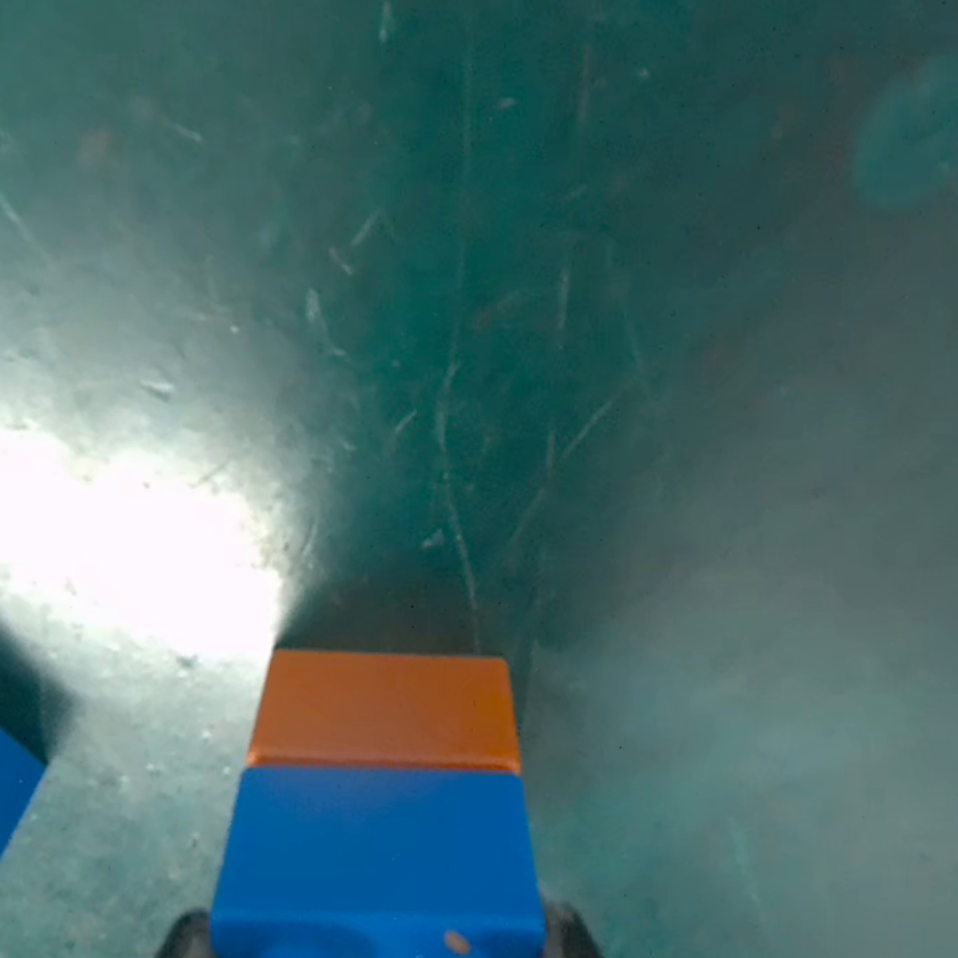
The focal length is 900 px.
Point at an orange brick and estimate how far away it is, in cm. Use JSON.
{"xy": [382, 708], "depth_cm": 11.0}
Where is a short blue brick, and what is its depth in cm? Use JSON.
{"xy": [376, 863], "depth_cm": 8.9}
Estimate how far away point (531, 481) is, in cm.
11.2
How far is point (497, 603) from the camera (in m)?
0.12
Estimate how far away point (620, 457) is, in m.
0.11
